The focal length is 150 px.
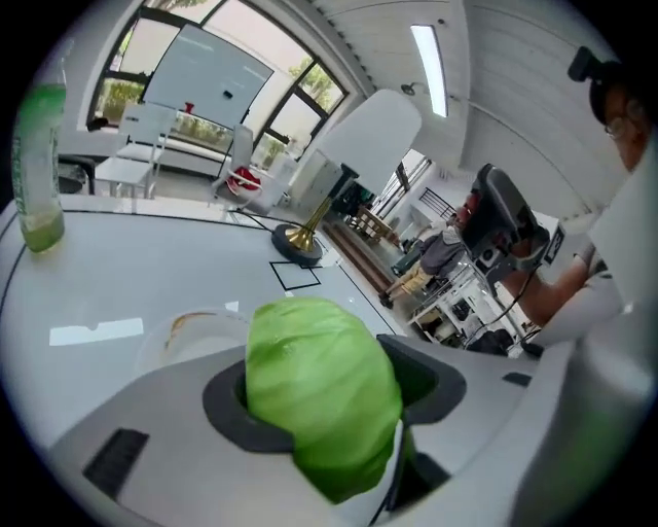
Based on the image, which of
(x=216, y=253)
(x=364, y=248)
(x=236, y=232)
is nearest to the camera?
(x=216, y=253)

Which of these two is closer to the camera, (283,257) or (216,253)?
(216,253)

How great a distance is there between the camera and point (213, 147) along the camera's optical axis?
159.0 cm

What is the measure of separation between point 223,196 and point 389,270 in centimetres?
309.8

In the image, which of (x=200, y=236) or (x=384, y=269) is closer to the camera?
(x=200, y=236)

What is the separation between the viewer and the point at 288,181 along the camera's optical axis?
2.383 meters

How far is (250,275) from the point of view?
0.719 feet

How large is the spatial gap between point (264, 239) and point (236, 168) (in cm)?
114.3

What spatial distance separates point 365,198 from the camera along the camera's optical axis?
3.757 m

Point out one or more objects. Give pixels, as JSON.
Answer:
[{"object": "dish", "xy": [190, 332]}, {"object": "vegetable", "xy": [321, 386]}]

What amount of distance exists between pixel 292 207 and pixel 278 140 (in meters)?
1.272

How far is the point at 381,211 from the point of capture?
21.956 ft

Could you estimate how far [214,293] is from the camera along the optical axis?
0.161 meters

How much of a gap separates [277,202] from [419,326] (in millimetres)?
3258

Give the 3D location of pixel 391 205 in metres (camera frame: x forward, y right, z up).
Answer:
(6.779, 2.827, 2.682)

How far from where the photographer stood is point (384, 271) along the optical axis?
2.996 meters

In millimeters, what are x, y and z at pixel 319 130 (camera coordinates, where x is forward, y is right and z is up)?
(2463, -232, 2567)

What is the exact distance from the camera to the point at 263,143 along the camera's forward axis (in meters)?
2.148
